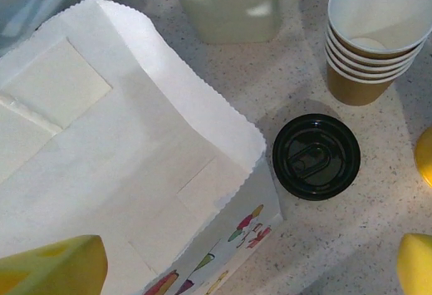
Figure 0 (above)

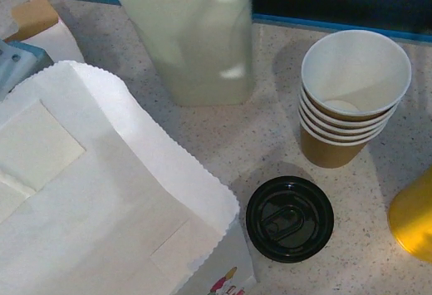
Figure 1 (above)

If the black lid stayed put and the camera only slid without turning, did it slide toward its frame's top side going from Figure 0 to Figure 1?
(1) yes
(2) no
(1) yes
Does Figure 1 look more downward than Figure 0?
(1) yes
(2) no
(2) no
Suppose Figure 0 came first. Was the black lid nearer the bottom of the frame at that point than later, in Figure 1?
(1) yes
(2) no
(2) no
